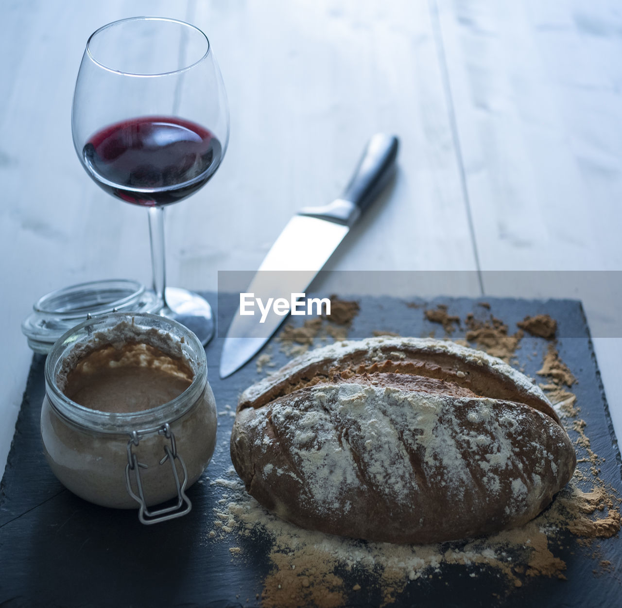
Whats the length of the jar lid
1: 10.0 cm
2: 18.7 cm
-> 1
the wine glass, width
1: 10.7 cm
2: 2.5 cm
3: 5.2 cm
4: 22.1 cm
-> 1
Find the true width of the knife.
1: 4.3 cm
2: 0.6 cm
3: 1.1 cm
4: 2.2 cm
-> 1
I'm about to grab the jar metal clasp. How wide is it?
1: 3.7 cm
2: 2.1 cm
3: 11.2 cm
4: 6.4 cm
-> 1
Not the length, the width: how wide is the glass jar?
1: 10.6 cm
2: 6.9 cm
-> 1
